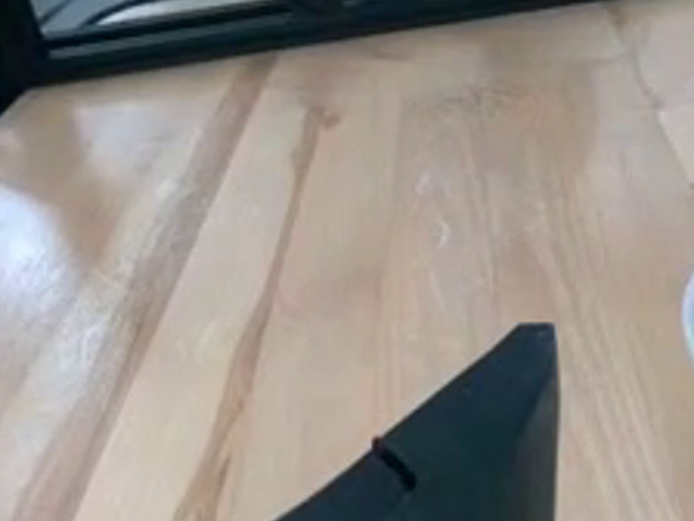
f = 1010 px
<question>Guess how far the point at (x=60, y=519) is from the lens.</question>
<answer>It's about 346 millimeters away.</answer>
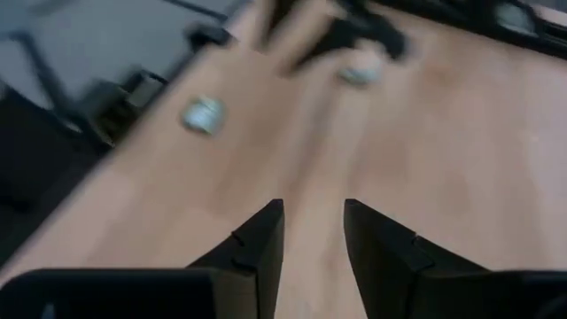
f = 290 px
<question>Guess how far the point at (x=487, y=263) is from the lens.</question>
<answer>It's about 253 millimeters away.</answer>
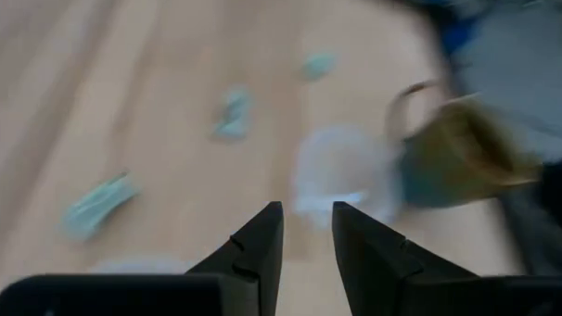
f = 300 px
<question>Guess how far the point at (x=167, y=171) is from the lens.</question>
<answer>It's about 263 millimeters away.</answer>
